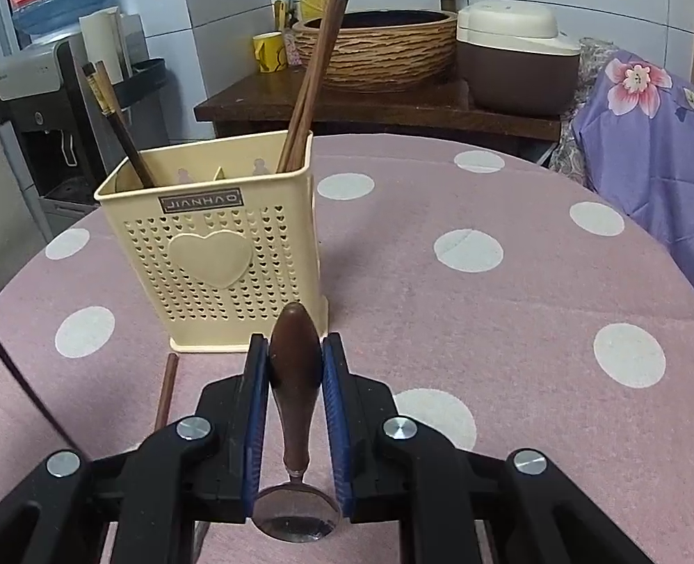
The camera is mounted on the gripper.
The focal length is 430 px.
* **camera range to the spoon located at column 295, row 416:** 12 cm
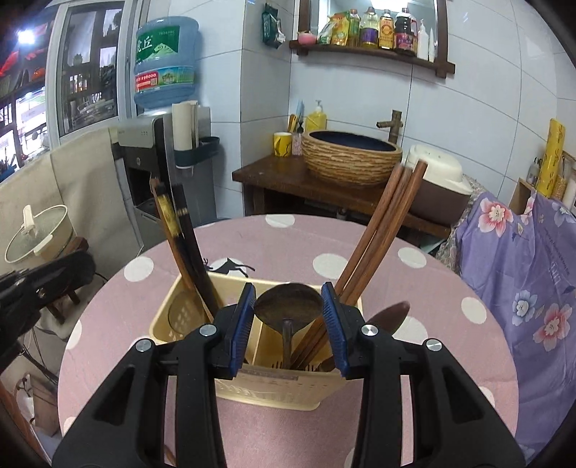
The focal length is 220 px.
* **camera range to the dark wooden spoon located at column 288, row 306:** 11 cm
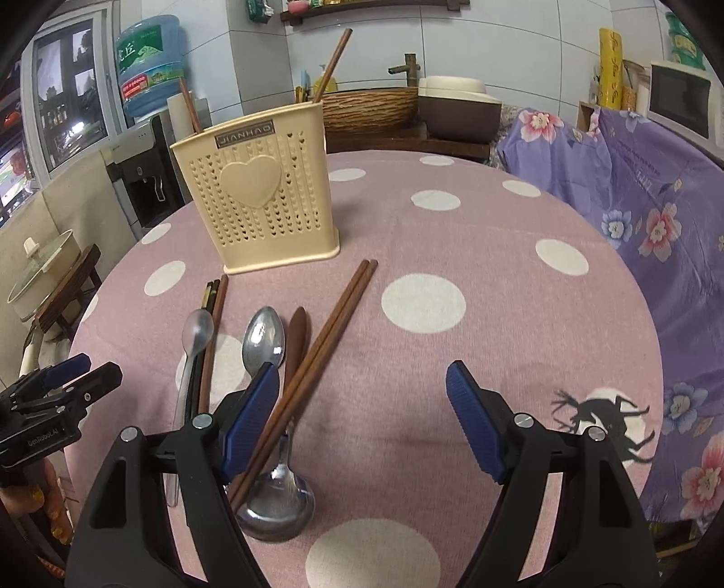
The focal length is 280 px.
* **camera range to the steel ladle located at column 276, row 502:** 11 cm
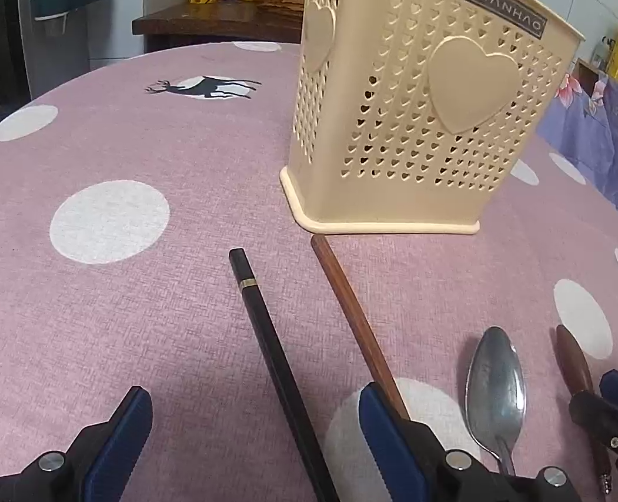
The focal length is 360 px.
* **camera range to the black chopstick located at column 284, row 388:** 13 cm
